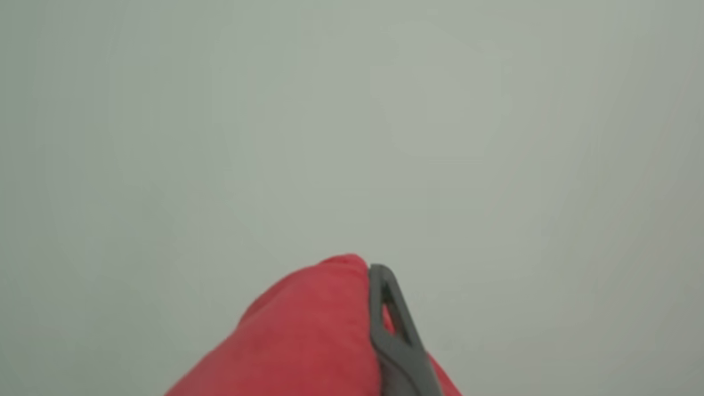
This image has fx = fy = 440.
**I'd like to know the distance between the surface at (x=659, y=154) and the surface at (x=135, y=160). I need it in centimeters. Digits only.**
72.6

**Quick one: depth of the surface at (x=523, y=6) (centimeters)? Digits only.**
57.7

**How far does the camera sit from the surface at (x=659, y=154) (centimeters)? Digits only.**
56.2

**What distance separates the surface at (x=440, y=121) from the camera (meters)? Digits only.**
0.596

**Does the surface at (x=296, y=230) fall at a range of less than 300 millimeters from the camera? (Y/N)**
N.

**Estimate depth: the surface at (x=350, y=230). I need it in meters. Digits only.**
0.616

